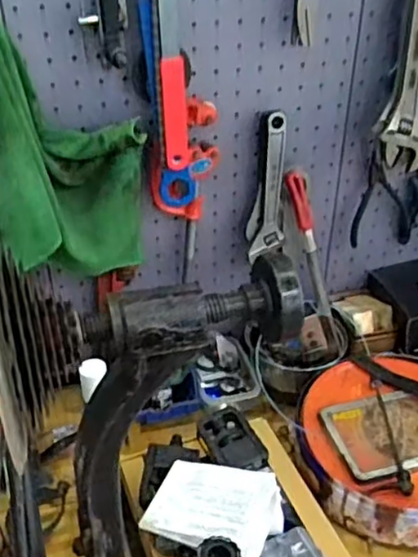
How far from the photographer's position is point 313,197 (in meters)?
1.003

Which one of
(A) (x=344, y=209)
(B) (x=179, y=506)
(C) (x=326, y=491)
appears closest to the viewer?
(B) (x=179, y=506)

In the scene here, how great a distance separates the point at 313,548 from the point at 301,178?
1.619ft

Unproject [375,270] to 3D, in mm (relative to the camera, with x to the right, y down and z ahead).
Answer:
(290, -14, 1128)

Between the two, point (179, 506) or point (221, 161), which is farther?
point (221, 161)

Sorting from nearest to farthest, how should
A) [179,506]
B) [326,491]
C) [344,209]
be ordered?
[179,506] < [326,491] < [344,209]

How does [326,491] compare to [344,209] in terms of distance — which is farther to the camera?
[344,209]

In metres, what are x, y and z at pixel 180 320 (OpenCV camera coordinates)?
(-0.017, 0.026, 0.390)

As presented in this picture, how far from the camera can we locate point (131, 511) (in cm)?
84.6

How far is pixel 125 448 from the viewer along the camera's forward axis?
976 millimetres

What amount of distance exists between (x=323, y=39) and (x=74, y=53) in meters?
0.323

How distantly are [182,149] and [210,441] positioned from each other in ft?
1.308

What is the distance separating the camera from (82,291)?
3.240ft

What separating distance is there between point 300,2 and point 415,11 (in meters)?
0.146

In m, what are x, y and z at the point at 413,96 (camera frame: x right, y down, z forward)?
(0.269, -0.239, 0.864)

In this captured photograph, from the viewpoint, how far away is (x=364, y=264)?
111.4 cm

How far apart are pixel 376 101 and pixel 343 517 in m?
0.578

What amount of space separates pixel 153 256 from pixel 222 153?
18.7cm

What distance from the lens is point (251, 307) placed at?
16.20 inches

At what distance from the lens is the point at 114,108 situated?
0.842 meters

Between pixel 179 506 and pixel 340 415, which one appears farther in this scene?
pixel 340 415

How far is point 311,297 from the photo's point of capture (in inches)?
39.59

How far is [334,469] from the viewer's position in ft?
2.777
